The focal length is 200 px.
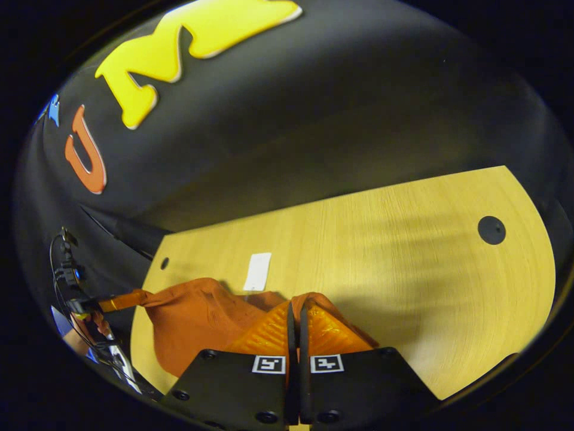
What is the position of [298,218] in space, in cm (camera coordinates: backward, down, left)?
(-36.9, 0.7, -2.2)

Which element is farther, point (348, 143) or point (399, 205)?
point (399, 205)

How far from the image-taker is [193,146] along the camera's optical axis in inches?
9.52

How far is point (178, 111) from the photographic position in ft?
0.605

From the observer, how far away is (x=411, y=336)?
6.19 inches

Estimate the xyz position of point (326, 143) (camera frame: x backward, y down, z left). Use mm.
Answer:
(-249, -114, -54)

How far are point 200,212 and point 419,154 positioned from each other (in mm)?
432

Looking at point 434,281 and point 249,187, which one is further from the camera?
point 249,187

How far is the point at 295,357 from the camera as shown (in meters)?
0.067

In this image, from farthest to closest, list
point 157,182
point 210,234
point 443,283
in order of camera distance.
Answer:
point 210,234, point 157,182, point 443,283

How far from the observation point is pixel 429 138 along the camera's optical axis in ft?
0.697

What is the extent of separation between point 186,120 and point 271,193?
0.678 feet

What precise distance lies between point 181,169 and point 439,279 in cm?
42.3

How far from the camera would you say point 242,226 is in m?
0.417

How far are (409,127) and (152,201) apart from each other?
472mm

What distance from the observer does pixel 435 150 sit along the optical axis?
23.1 centimetres

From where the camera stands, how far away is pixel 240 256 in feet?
1.214

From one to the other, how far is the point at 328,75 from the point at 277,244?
31.4 centimetres

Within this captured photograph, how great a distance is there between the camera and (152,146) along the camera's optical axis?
0.719 ft

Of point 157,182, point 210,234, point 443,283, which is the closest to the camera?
point 443,283

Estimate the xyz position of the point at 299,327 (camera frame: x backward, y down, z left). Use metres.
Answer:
(-0.094, 0.074, -0.007)

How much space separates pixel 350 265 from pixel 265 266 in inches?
5.93

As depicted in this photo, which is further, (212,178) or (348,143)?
(212,178)
